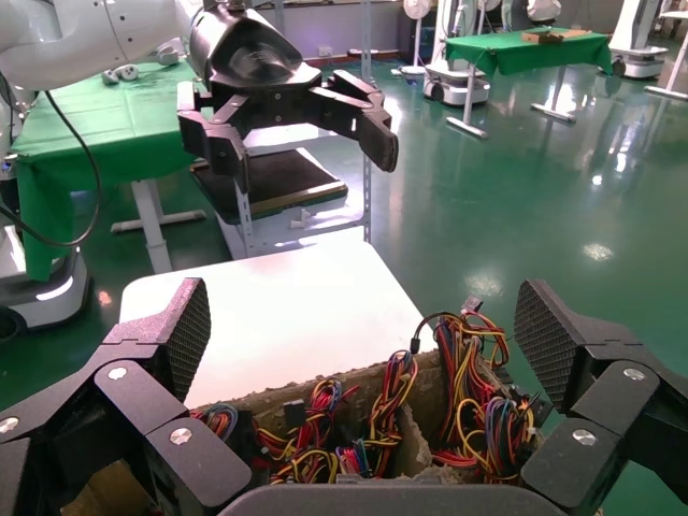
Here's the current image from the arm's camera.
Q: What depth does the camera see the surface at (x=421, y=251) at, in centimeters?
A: Approx. 242 cm
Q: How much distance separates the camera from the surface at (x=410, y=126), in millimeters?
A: Approx. 4141 mm
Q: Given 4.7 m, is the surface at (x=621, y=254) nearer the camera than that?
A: Yes
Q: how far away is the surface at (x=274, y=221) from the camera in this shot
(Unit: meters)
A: Approx. 1.81 m
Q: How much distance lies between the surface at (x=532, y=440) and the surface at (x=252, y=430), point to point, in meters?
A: Approx. 0.24 m
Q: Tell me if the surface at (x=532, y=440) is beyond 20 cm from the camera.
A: Yes
